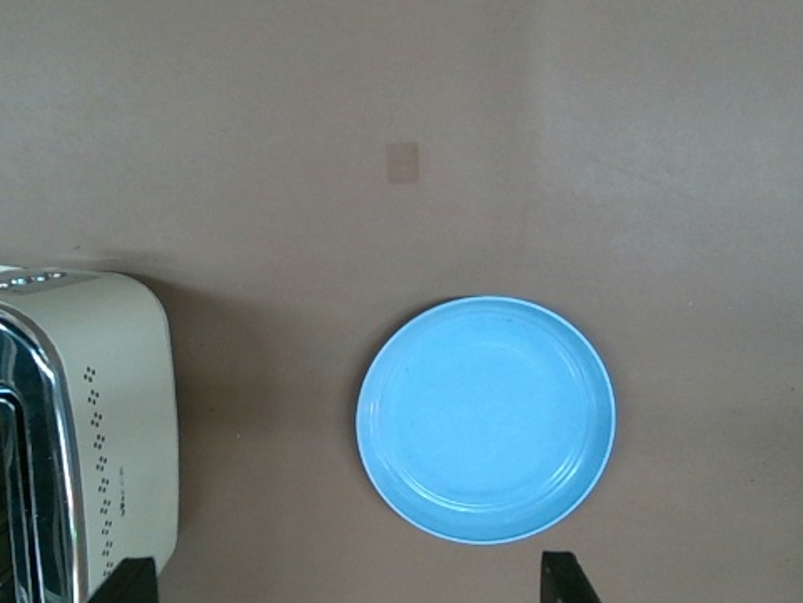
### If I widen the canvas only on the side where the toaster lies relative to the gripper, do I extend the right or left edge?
left

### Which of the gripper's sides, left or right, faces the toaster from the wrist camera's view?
left

